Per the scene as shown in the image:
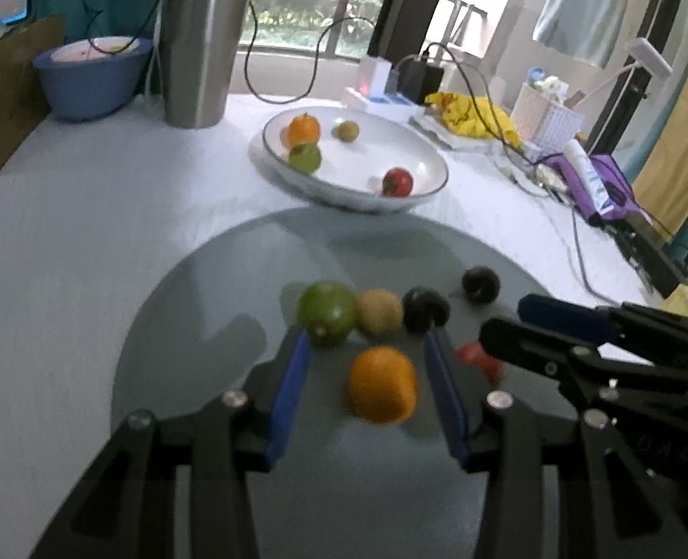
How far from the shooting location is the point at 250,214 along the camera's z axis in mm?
232

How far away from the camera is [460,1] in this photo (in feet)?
4.83

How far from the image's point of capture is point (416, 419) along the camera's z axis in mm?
155

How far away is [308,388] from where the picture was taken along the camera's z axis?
0.509ft

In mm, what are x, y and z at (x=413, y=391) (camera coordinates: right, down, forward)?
(30, 50, 138)

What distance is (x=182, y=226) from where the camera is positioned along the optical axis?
8.11 inches

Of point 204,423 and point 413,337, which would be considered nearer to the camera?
point 204,423

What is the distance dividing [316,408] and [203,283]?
3.74 inches

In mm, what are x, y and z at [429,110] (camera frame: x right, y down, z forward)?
(126, -252, 434)

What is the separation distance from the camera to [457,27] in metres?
1.58

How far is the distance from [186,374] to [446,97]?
449mm

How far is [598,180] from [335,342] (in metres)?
0.46

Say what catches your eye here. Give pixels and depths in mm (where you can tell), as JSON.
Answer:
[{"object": "red tomato", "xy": [482, 358]}, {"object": "blue bowl", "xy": [92, 75]}, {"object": "grey round mat", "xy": [205, 328], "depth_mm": 161}, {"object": "green fruit", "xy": [327, 310], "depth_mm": 157}, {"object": "tan fruit", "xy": [378, 312], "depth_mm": 171}, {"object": "steel flask", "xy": [199, 53], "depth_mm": 238}]

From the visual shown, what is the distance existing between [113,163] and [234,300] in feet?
0.63

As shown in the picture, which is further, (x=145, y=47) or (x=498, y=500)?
(x=145, y=47)

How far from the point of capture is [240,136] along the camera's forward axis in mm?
309

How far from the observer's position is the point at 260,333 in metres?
0.17

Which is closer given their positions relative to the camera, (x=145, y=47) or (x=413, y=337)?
(x=413, y=337)
